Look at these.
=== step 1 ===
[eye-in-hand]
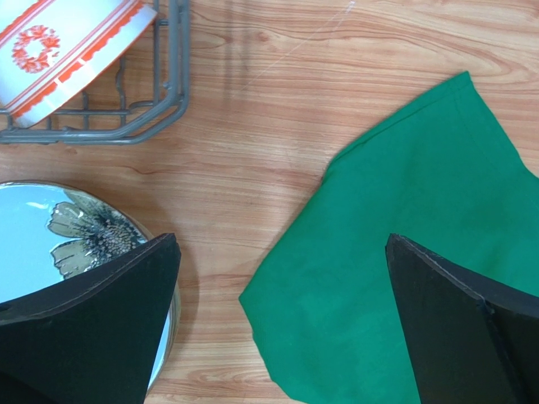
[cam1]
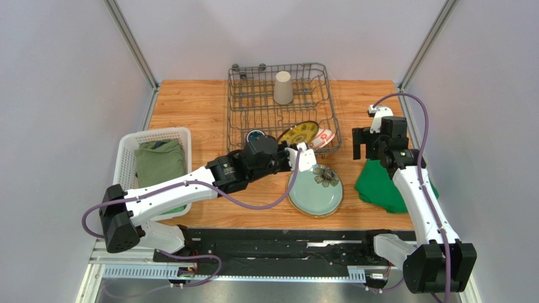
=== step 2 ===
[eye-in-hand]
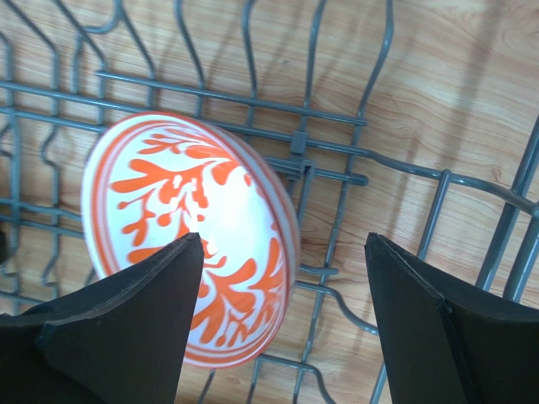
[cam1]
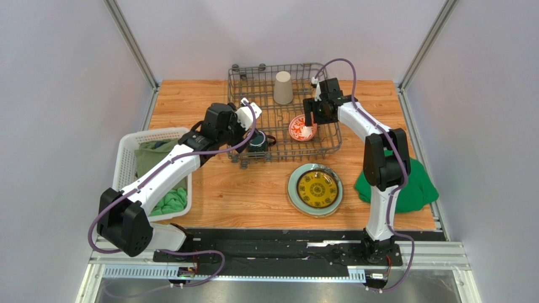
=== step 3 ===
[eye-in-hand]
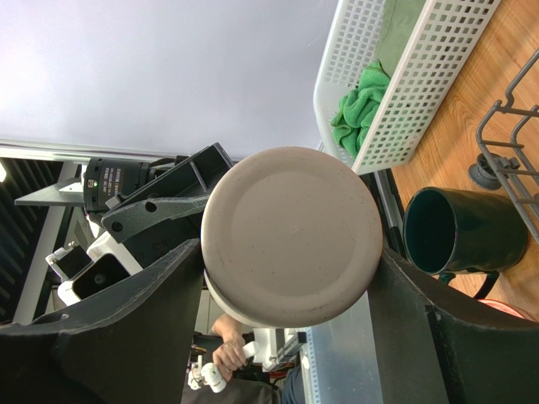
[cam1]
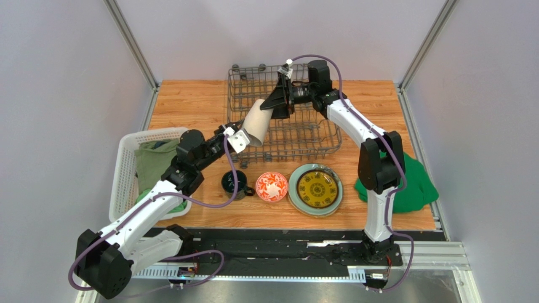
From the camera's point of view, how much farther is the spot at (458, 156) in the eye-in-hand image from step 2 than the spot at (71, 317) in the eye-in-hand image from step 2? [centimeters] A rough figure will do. Close to 12 cm.
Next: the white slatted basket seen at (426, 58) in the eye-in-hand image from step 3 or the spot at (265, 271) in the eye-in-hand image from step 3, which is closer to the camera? The spot at (265, 271) in the eye-in-hand image from step 3 is closest.
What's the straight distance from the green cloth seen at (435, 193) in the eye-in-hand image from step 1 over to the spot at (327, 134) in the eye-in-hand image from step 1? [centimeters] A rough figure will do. About 10 cm.
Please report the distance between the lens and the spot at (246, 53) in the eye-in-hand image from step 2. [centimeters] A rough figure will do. Somewhere near 19 cm.
